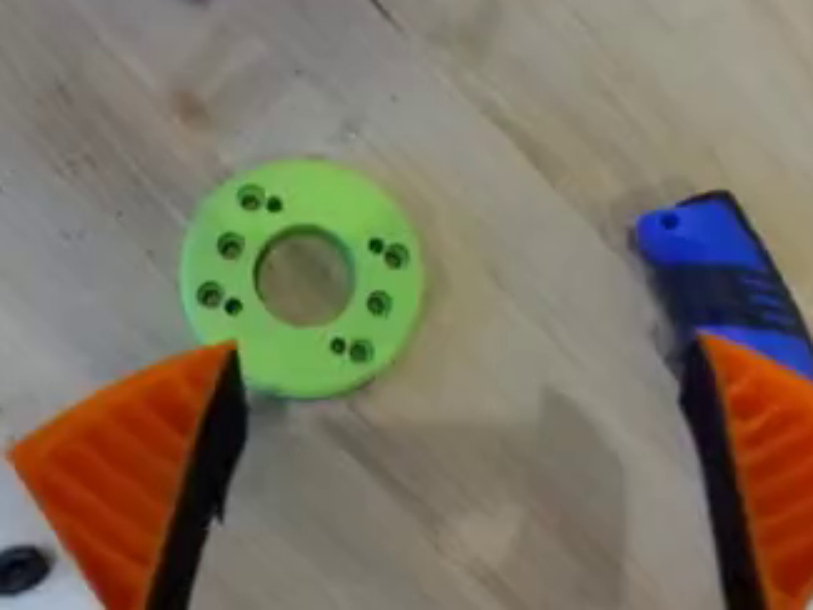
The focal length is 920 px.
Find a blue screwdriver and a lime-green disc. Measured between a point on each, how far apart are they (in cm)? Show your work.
Blue screwdriver: at (731, 288), depth ≈ 35.3 cm
Lime-green disc: at (301, 286), depth ≈ 35.0 cm
Offset in the image plane ≈ 16.6 cm
Depth offset = 35.3 - 35.0 = 0.3 cm
Straight-line distance = √(offset in the image plane² + depth offset²) = √(16.6² + 0.3²) = 16.6 cm
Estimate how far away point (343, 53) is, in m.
0.365
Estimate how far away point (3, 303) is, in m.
0.328
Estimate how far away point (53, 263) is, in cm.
33.3
